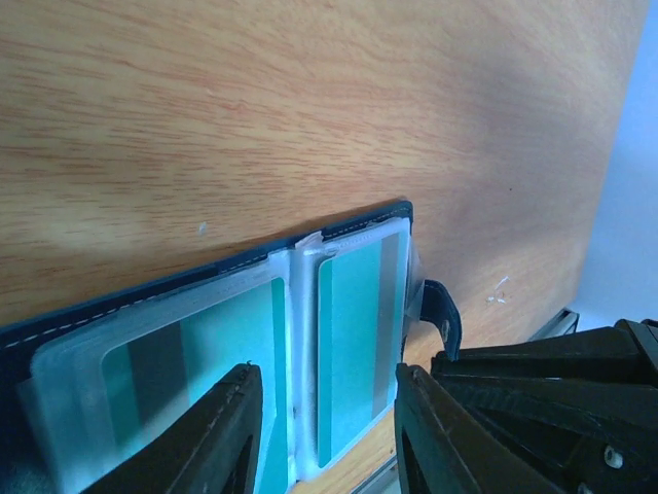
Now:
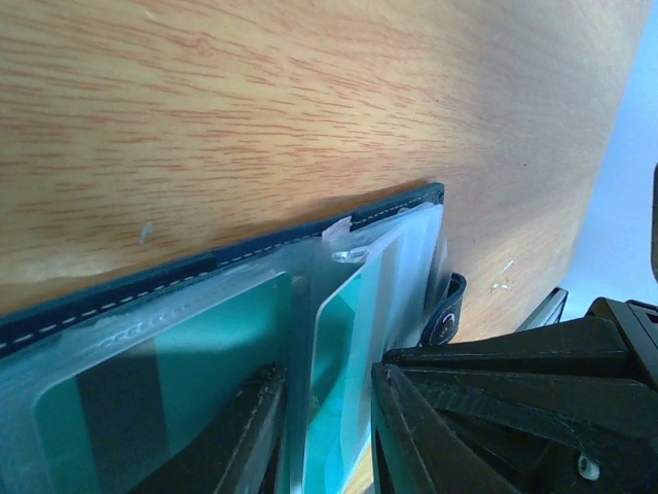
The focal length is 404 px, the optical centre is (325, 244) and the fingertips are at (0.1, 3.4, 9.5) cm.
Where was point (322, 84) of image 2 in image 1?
[321, 129]
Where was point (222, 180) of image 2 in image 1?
[252, 195]
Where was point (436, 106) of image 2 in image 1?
[416, 141]
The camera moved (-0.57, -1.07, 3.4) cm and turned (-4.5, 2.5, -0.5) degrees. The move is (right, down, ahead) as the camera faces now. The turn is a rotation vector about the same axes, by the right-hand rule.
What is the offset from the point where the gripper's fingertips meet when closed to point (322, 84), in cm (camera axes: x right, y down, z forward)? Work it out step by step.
In image 1: (321, 129)
Lens distortion: small
Corrected for the turn = (321, 129) rotated by (4.5, -2.5, 0.5) degrees = (304, 94)
Disparity in x = 304 − 322 = -18 px
Pixels from centre = 304 − 325 = -21 px
Depth = (focal length × move right − pixels from centre × move ahead) ÷ disparity = (404 × (-0.57) − (-21) × 3.4) ÷ (-18) = (-230.28 − (-71.4)) ÷ (-18) = -158.88 ÷ (-18) = 8.8 cm
Right of the camera = (x − centre x) × depth ÷ focal length = (322 − 325) × 8.8 ÷ 404 = -0.1 cm
Down from the camera = (y − centre y) × depth ÷ focal length = (84 − 244) × 8.8 ÷ 404 = -3.5 cm
Offset = (right, down, depth) − fingertips = (-0.1, -3.5, 8.8) − (0.1, 3.4, 9.5) = (-0.2, -6.9, -0.7) cm
Between the fingers? no
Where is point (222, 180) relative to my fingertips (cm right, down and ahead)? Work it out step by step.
In image 1: (252, 195)
Lens distortion: small
Corrected for the turn = (252, 195) rotated by (4.5, -2.5, 0.5) degrees = (233, 161)
Disparity in y = 161 − 180 = -19 px
Pixels from centre = 161 − 244 = -83 px
Depth = (focal length × move down − pixels from centre × move ahead) ÷ disparity = (404 × (-1.07) − (-83) × 3.4) ÷ (-19) = (-432.28 − (-282.2)) ÷ (-19) = -150.08 ÷ (-19) = 7.9 cm
Right of the camera = (x − centre x) × depth ÷ focal length = (222 − 325) × 7.9 ÷ 404 = -2.0 cm
Down from the camera = (y − centre y) × depth ÷ focal length = (180 − 244) × 7.9 ÷ 404 = -1.3 cm
Offset = (right, down, depth) − fingertips = (-2.0, -1.3, 7.9) − (0.1, 3.4, 9.5) = (-2.1, -4.7, -1.6) cm
Between the fingers? no
